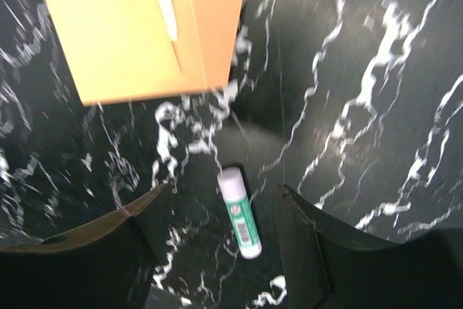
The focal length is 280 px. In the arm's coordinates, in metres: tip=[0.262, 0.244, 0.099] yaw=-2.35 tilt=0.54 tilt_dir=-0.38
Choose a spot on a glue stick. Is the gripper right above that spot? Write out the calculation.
Glue stick: at (229, 177)
Where the gripper would land: (248, 142)
Error right in the picture: about -0.014 m
Error up in the picture: about -0.026 m
Picture right, in the arm's axes = (cos(yaw), sin(yaw)) = (cos(-2.35), sin(-2.35)) = (-0.703, -0.711)
Picture up, in the arm's axes = (-sin(yaw), cos(yaw)) = (0.711, -0.703)
Move = error right * picture right + error up * picture up = -0.014 * (-0.703, -0.711) + (-0.026) * (0.711, -0.703) = (-0.009, 0.028) m
New position = tip + move = (0.262, 0.244) + (-0.009, 0.028) = (0.253, 0.272) m
Length of the move = sqrt((-0.009)^2 + 0.028^2) = 0.029 m
Lined up (within 0.02 m)? 0.029 >= 0.02, so no
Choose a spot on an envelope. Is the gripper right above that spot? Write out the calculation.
Envelope: at (128, 64)
Where the gripper would land: (248, 142)
Error right in the picture: about -0.093 m
Error up in the picture: about 0.060 m
Picture right, in the arm's axes = (cos(yaw), sin(yaw)) = (cos(-2.35), sin(-2.35)) = (-0.703, -0.711)
Picture up, in the arm's axes = (-sin(yaw), cos(yaw)) = (0.711, -0.703)
Move = error right * picture right + error up * picture up = -0.093 * (-0.703, -0.711) + 0.060 * (0.711, -0.703) = (0.108, 0.024) m
New position = tip + move = (0.262, 0.244) + (0.108, 0.024) = (0.370, 0.268) m
Length of the move = sqrt(0.108^2 + 0.024^2) = 0.111 m
Lined up (within 0.02 m)? 0.111 >= 0.02, so no
